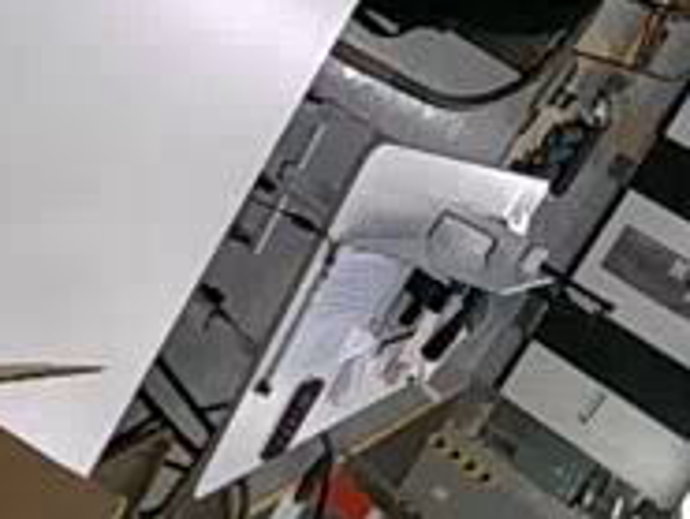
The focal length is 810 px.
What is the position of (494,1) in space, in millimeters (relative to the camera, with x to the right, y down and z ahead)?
(211, -364, 1131)

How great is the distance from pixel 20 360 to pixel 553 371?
9.697 m

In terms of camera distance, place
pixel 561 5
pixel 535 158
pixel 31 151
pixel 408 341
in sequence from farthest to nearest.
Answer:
pixel 535 158 → pixel 408 341 → pixel 561 5 → pixel 31 151

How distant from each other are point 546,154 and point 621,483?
227.64 inches

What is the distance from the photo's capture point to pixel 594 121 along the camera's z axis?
5125 mm

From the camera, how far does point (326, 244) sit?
1.071m

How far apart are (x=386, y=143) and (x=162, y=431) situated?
3.040 ft

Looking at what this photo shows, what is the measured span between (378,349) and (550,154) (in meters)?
3.790

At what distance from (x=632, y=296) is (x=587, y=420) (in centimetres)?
155.7

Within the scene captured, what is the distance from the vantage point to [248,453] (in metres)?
1.281

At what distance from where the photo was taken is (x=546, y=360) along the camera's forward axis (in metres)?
9.747

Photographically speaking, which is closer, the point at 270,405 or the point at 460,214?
the point at 270,405

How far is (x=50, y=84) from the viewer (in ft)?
1.317

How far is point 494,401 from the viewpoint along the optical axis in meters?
10.019

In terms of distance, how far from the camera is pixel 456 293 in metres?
1.411

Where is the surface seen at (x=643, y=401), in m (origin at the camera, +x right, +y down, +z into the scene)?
(3.484, 1.658, 9.374)

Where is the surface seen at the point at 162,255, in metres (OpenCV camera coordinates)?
(-0.124, -0.003, 0.549)

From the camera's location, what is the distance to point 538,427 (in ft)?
31.712

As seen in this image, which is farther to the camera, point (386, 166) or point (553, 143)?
point (553, 143)

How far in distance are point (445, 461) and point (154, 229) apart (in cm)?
791.8

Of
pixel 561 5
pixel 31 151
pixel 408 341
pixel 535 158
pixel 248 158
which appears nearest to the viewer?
pixel 31 151

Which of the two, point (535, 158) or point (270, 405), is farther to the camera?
point (535, 158)

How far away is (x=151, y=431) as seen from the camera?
5.551ft
